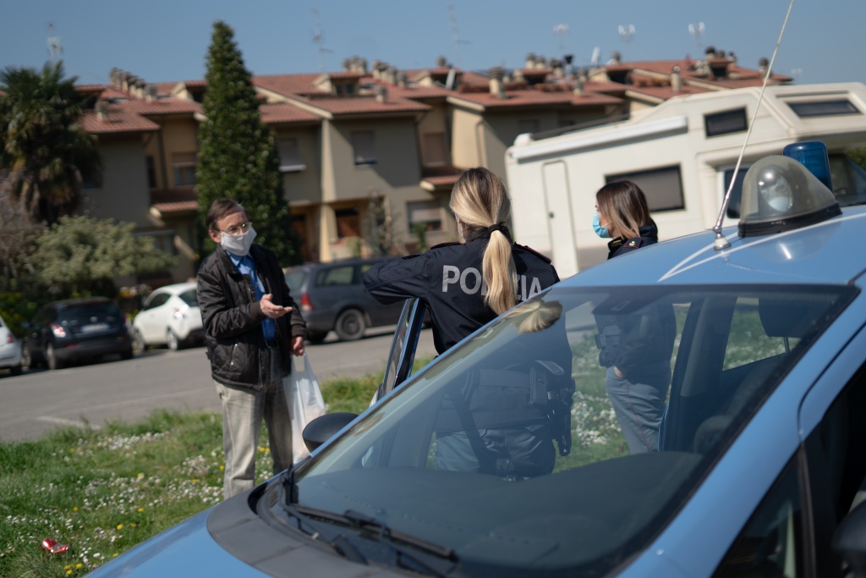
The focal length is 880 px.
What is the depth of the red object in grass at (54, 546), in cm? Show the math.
Endpoints: (41, 542), (66, 551)
Physical size ≈ 13.9 cm
Apparent size = √((66 - 41)² + (551 - 542)²) = 27 px
Depth = focal length × physical size / apparent size = 880 × 13.9 / 27 = 453.0 cm
